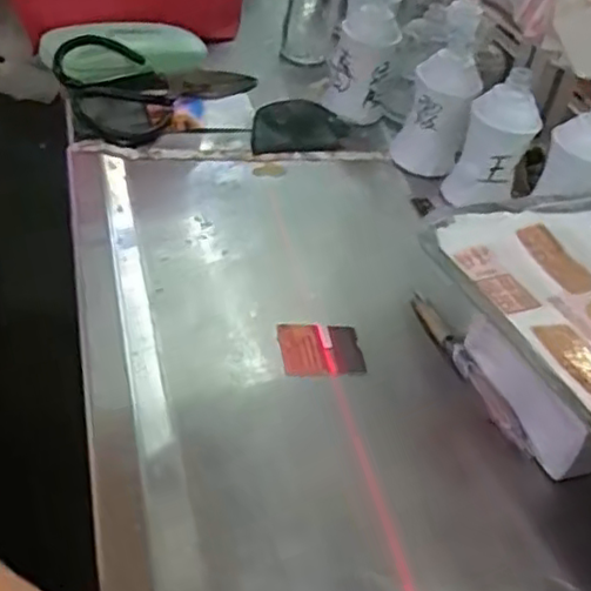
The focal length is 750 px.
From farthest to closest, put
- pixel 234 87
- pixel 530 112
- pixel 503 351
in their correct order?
pixel 234 87, pixel 530 112, pixel 503 351

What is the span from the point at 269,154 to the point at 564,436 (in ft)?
1.108

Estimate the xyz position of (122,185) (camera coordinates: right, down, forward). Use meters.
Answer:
(-0.129, -0.083, 0.558)

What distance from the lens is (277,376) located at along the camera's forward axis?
1.485 feet

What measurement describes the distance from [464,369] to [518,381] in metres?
0.039

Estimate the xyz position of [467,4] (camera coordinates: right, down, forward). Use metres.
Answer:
(0.164, -0.279, 0.698)

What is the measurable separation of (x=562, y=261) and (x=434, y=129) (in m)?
0.179

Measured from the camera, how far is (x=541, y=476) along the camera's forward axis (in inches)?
16.74

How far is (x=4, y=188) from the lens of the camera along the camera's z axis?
1701 millimetres

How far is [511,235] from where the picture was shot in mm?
505

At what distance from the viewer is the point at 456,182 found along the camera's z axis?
24.41 inches

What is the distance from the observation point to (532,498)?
414 mm

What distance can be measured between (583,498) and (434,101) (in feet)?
1.097

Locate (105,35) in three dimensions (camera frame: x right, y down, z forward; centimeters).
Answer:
(-16.5, -22.6, 63.9)

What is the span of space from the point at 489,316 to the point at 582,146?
7.73 inches

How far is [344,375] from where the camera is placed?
1.504 feet

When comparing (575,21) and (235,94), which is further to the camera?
(235,94)

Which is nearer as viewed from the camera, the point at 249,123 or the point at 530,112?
the point at 530,112

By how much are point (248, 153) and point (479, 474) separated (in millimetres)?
331

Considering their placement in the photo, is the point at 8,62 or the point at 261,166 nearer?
the point at 261,166

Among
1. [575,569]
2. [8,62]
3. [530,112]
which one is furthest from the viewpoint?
[8,62]

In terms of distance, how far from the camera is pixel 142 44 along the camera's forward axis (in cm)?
67.7

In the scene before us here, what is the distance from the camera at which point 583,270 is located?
1.619 ft
